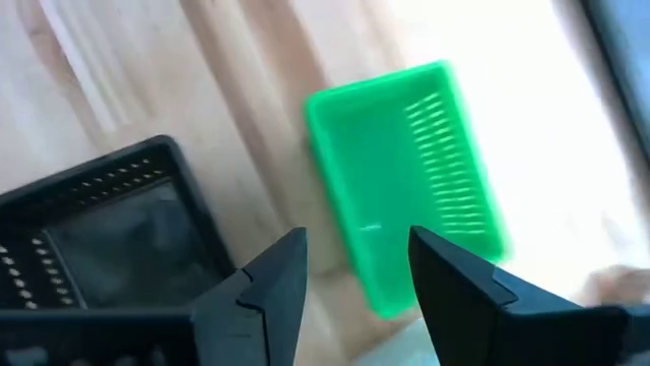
1. Does aligning the hand with the green basket located at (404, 178) involve moving right? Return a boolean.
true
2. Which direction and how far sideways to align the fingertips with the black basket located at (112, 244)? Use m. Tell me briefly.
0.164 metres left or so.
3. how far do the fingers have to go forward to get to the green basket located at (404, 178)
Use m. Tell me briefly.
0.183 metres more.
4. Would moving the gripper 0.06 metres in its pointing direction leave it still before the black basket located at (112, 244)? Return a boolean.
true
5. In the end effector frame, what up/down move lines me up with the black basket located at (112, 244)? Use m. Tell me briefly.
Jog 0.065 metres down.
